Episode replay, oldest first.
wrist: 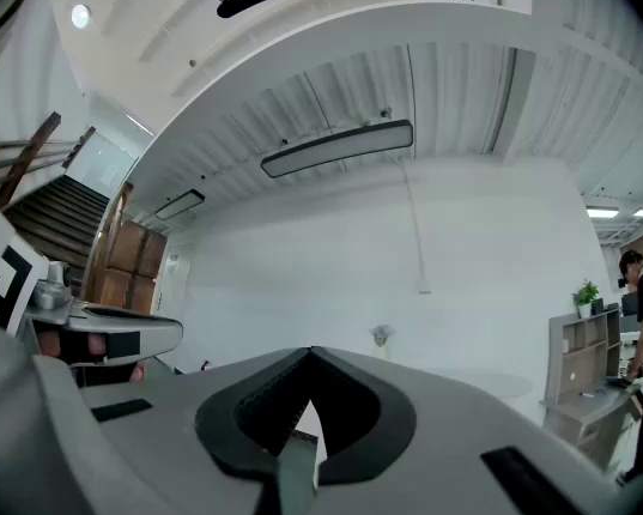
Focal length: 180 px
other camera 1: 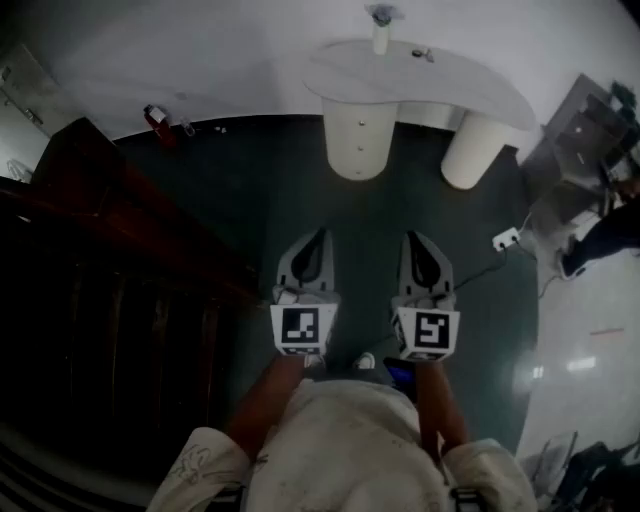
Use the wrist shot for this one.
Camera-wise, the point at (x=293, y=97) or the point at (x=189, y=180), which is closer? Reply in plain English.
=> In the depth comparison of the point at (x=293, y=97) and the point at (x=189, y=180), the closer one is the point at (x=293, y=97).
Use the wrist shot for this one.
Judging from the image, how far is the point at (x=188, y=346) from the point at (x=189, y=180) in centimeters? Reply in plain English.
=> Going straight from the point at (x=188, y=346) to the point at (x=189, y=180) covers 227 centimetres.
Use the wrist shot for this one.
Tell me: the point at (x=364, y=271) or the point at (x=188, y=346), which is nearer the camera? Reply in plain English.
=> Checking the point at (x=364, y=271) against the point at (x=188, y=346), the one with less depth is the point at (x=364, y=271).
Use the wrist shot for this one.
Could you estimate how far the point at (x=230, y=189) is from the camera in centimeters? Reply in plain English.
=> From where the picture was taken, the point at (x=230, y=189) is about 223 centimetres away.
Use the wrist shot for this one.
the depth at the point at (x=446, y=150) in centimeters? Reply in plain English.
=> Relative to the camera, the point at (x=446, y=150) sits at a depth of 145 centimetres.
